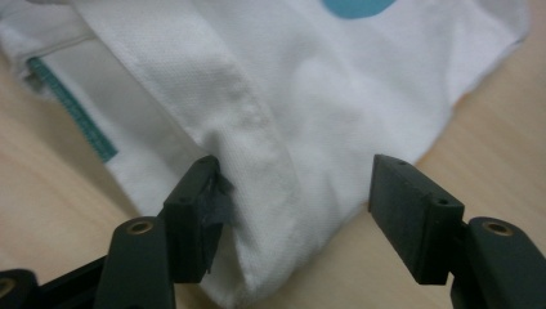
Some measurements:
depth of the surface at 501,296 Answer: 4.9 cm.
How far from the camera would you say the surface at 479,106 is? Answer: 21.4 cm.
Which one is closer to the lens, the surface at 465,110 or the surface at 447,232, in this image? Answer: The surface at 447,232.
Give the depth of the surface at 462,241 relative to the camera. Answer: 6.8 cm.
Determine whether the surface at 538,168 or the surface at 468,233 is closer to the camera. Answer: The surface at 468,233.
